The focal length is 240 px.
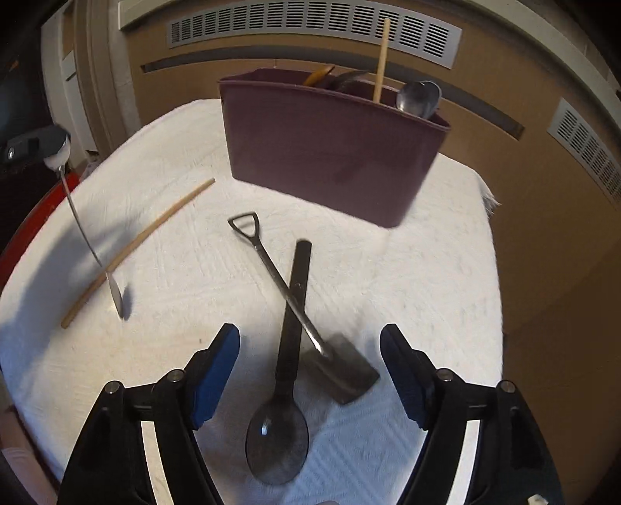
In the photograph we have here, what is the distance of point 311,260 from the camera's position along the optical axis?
178 mm

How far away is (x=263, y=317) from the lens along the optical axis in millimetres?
149

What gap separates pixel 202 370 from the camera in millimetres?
76

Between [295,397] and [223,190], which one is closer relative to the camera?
[295,397]

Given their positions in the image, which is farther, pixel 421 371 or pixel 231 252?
pixel 231 252

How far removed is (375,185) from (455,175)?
0.712 feet

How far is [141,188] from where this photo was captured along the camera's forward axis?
0.214 m

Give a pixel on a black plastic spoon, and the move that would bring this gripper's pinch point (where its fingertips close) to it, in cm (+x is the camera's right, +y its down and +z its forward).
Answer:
(285, 373), offset (-1.5, 2.7, 0.0)

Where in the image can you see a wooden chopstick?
[153,227]

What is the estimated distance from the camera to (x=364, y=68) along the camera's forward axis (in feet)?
0.932

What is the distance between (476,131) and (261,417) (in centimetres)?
45.3

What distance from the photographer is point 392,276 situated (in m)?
0.176

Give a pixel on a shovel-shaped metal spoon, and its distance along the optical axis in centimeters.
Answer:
(344, 372), 13.2 centimeters

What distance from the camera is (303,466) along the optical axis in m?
0.097

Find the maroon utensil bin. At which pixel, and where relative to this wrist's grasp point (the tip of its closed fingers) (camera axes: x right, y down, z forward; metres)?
(330, 144), offset (0.015, -0.125, 0.033)

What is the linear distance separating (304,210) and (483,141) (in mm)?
338

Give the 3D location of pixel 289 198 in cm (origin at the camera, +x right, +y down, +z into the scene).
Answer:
(-1.8, -6.1, 21.7)

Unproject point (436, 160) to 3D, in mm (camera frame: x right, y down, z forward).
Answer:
(200, -162, 311)

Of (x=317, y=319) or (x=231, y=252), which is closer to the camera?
(x=317, y=319)

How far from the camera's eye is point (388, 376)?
132mm

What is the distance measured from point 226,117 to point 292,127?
65 mm
